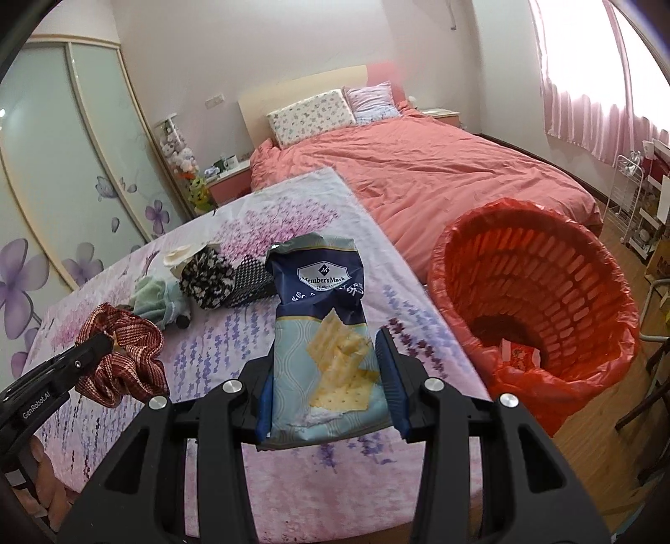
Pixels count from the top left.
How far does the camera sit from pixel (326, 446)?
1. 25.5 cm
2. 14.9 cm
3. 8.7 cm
2
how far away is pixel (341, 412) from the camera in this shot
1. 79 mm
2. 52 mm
1
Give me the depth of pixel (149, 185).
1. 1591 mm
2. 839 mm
1
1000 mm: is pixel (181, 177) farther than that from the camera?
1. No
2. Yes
2
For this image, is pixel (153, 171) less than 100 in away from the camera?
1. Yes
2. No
1
